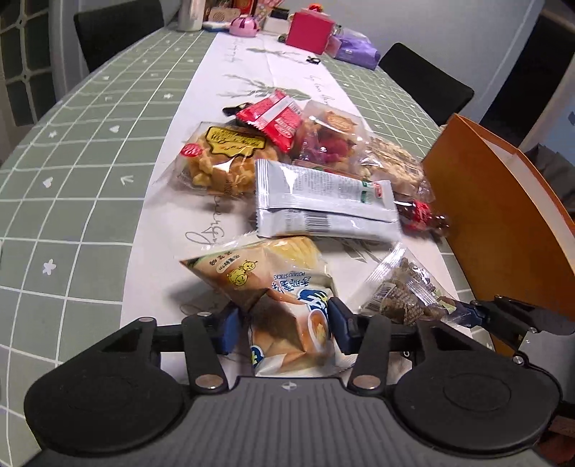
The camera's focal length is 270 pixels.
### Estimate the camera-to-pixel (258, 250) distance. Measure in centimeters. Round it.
Roughly 14 cm.

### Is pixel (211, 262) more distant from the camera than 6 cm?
yes

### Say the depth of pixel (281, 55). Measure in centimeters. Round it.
Estimated at 56 cm.

